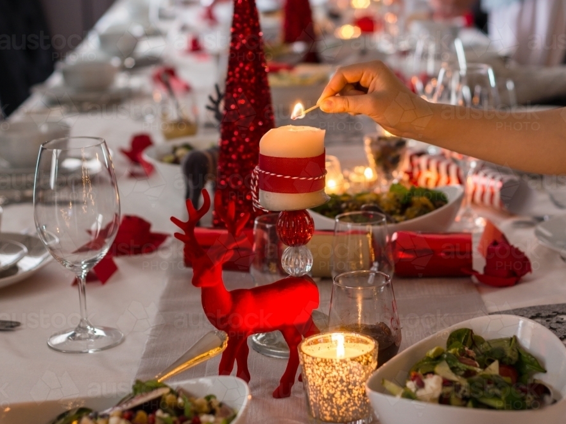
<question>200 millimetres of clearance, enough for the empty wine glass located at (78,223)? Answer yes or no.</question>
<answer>yes</answer>
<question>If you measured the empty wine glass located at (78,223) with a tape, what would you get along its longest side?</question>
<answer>216 millimetres</answer>
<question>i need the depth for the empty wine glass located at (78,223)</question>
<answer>1089 millimetres</answer>
